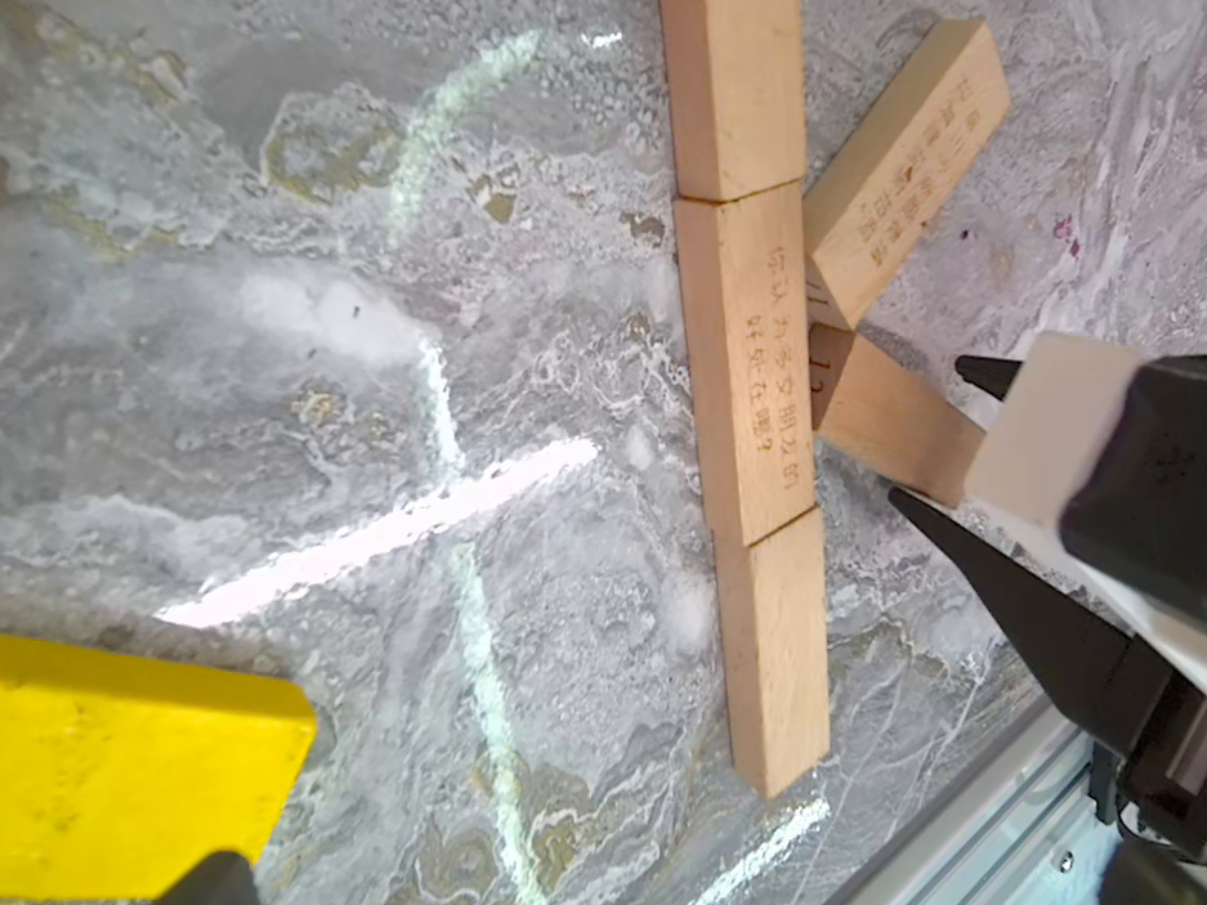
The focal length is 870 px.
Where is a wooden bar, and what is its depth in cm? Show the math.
Pixel: (919, 137)
Opposite edges: (806, 296), (991, 35)
Apparent span = sqrt((991 - 806)**2 + (296 - 35)**2) = 320 px
True span ~ 7.8 cm
Distance from the camera = focal length * true span / apparent span = 870 * 7.8 / 320 = 21.2 cm
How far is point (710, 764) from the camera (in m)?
0.23
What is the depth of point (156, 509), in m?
0.13
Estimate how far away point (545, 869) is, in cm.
20.5
